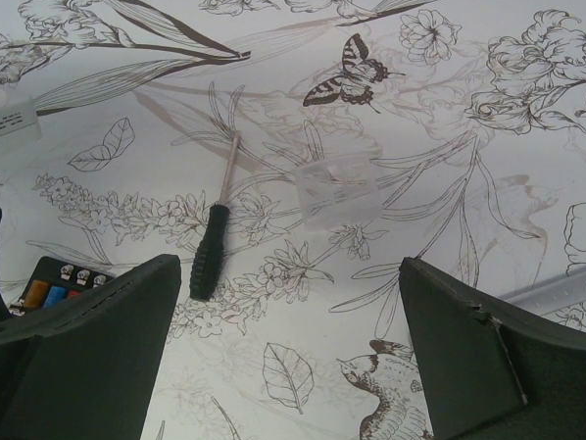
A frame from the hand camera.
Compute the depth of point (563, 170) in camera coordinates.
292 millimetres
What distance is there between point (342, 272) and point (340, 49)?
209 millimetres
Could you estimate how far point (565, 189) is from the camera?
286 millimetres
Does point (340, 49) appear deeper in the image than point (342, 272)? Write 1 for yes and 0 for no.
1
